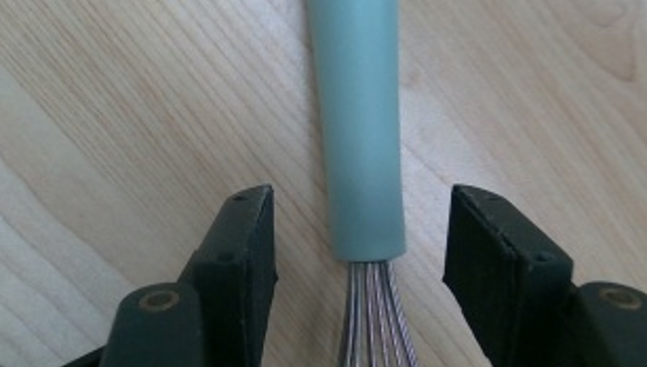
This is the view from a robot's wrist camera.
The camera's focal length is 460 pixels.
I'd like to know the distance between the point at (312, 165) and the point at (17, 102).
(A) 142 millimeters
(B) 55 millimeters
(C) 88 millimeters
(C) 88 millimeters
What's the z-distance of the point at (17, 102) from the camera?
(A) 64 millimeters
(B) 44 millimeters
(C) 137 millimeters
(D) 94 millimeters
(C) 137 millimeters
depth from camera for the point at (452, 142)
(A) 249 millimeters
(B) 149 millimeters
(B) 149 millimeters
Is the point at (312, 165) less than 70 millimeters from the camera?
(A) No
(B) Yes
(A) No
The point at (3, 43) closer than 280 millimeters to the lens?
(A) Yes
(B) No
(A) Yes
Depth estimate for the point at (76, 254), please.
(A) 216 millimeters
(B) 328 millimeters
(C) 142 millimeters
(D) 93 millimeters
(C) 142 millimeters
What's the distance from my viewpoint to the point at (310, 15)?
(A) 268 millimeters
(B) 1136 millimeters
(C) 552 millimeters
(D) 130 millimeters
(D) 130 millimeters
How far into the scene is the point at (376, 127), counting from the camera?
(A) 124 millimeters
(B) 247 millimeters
(A) 124 millimeters
